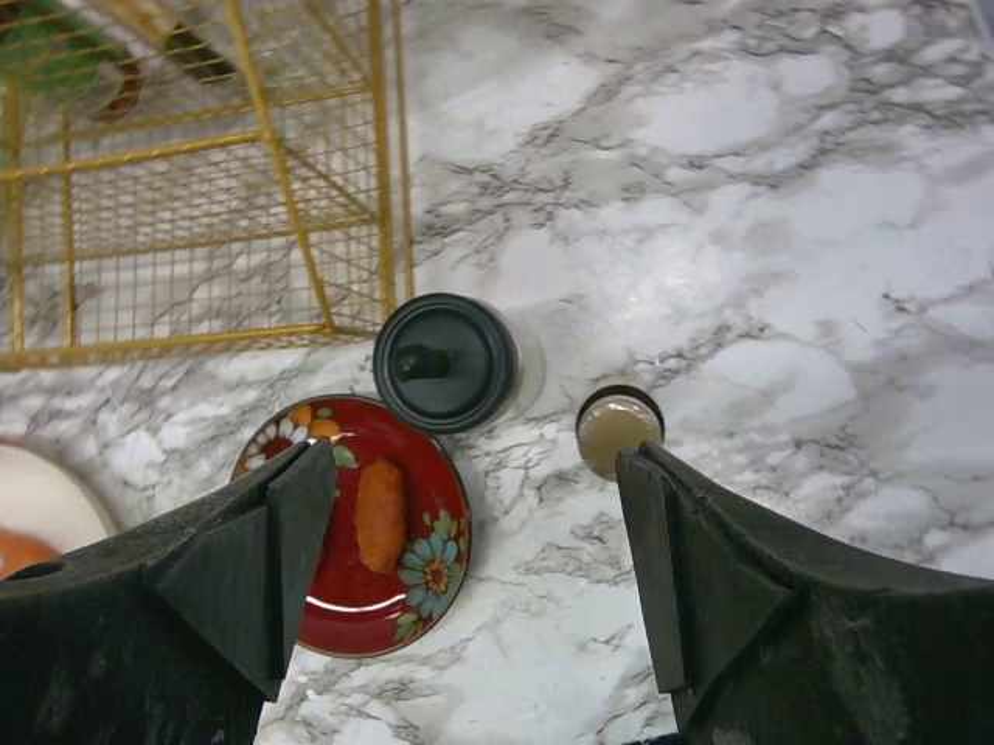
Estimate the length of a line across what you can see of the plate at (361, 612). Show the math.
Real size ≈ 15.7 cm
Edges: (316, 397), (411, 642)
Size in the image = √((411 − 316)² + (642 − 397)²) = 263 px
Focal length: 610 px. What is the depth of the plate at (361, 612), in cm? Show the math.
Distance from the camera = focal length × real size ÷ size in the image = 610 × 15.7 ÷ 263 = 36.4 cm
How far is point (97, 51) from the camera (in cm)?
33.7
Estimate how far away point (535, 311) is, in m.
0.364
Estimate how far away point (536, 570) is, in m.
0.364
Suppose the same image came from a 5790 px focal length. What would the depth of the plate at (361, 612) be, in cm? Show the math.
Distance from the camera = focal length × real size ÷ size in the image = 5790 × 15.7 ÷ 263 = 345.6 cm
